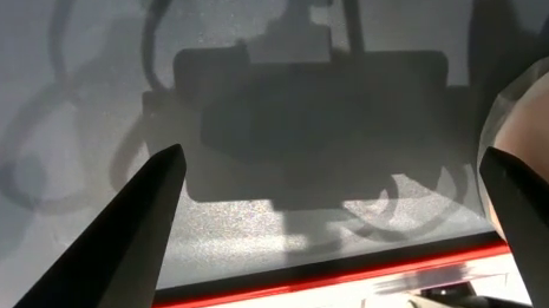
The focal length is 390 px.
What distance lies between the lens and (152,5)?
131 mm

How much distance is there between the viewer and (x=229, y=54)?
0.135m

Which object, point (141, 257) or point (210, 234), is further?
point (210, 234)

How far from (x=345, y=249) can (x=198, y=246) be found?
5.9 cm

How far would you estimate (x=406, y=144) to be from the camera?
145 millimetres

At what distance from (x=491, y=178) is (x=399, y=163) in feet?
0.115

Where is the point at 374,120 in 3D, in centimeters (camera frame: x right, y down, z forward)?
(3.7, -1.2, 14.2)

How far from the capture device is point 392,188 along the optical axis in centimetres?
15.0

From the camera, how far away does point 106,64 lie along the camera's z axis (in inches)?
5.36

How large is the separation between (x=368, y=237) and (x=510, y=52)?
0.283 feet

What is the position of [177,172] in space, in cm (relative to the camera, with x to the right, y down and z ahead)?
(-3.0, 0.6, 12.6)

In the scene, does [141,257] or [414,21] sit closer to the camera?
[141,257]

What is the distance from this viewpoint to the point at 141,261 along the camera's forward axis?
3.81 inches

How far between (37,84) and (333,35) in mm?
100

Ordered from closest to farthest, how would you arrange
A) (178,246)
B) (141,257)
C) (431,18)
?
(141,257) < (431,18) < (178,246)

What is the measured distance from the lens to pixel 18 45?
135mm

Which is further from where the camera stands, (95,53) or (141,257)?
(95,53)

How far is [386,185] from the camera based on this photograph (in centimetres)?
15.0

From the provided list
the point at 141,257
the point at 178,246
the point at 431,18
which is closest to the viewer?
the point at 141,257

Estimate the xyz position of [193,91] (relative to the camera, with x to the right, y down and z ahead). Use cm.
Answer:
(-2.8, -2.1, 13.9)

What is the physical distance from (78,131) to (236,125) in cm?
5.5

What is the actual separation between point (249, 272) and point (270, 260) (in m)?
0.010

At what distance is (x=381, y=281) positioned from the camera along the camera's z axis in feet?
0.524
